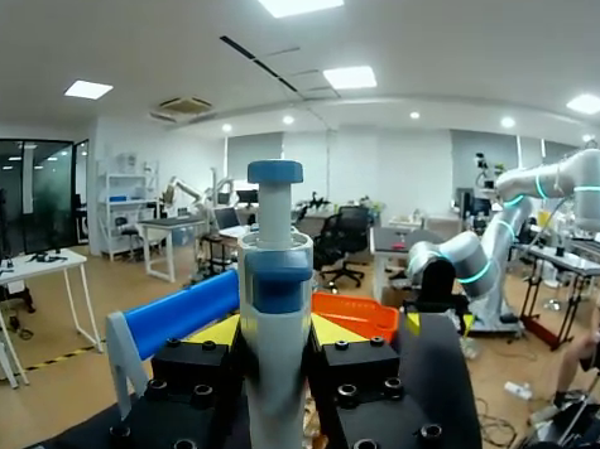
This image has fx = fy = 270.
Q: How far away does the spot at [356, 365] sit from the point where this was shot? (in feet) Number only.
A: 0.2
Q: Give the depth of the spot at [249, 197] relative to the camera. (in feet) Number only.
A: 20.5
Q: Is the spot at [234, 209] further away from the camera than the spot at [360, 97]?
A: No
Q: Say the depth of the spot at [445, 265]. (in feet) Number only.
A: 1.5
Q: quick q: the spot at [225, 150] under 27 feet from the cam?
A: Yes
